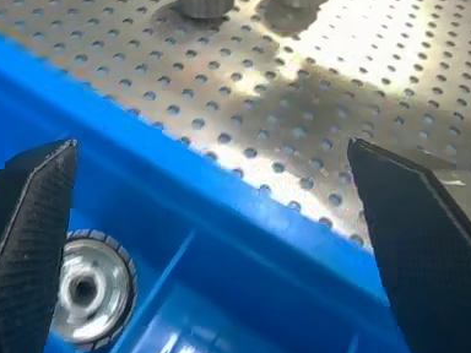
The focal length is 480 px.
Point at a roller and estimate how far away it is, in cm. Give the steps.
Location: (90, 272)
Edge pixels: (88, 350), (105, 235)
Apparent span = sqrt((105 - 88)**2 + (350 - 235)**2) = 116 px
True span ~ 3.4 cm
Depth = focal length * true span / apparent span = 480 * 3.4 / 116 = 14.1 cm
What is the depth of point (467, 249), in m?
0.07
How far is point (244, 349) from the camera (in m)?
0.16
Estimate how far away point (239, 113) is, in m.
0.26
